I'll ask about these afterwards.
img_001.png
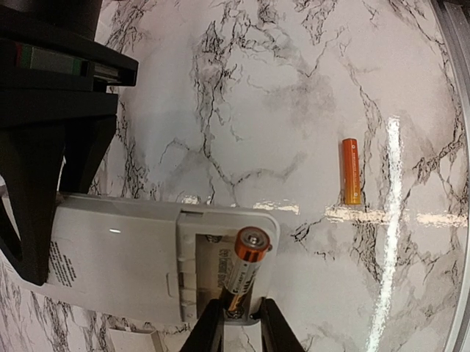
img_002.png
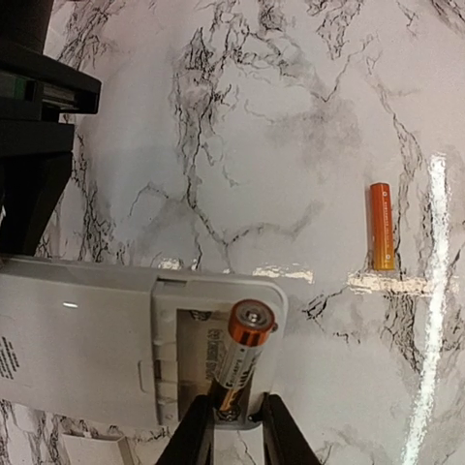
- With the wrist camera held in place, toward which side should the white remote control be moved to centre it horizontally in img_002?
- right
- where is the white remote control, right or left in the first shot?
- left
